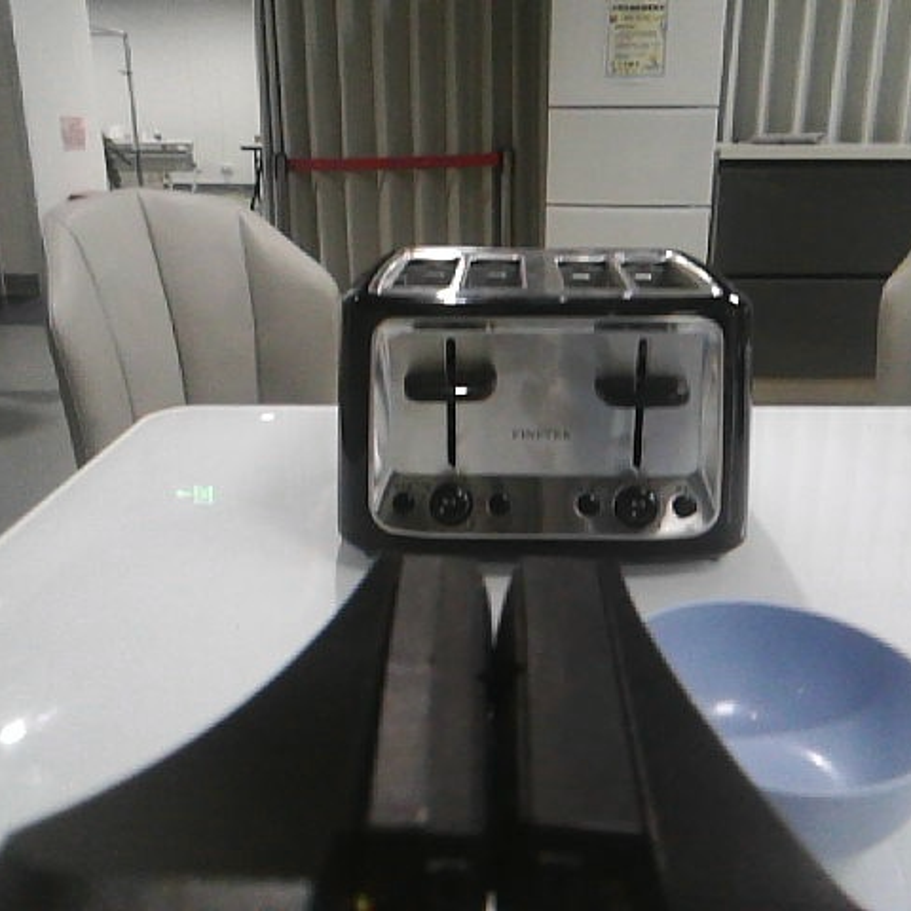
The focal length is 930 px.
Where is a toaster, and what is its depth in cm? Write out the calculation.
Position in the image: (545, 399)
Opposite edges: (340, 400), (748, 405)
Apparent size = sqrt((748 - 340)^2 + (405 - 400)^2) = 408 px
Real size: about 25.1 cm
Depth = focal length * real size / apparent size = 930 * 25.1 / 408 = 57.2 cm
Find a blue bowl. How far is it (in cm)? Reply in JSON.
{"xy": [824, 712], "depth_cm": 42.5}
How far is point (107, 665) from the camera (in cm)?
49.4
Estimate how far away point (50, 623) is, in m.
0.536
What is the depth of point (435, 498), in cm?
58.3
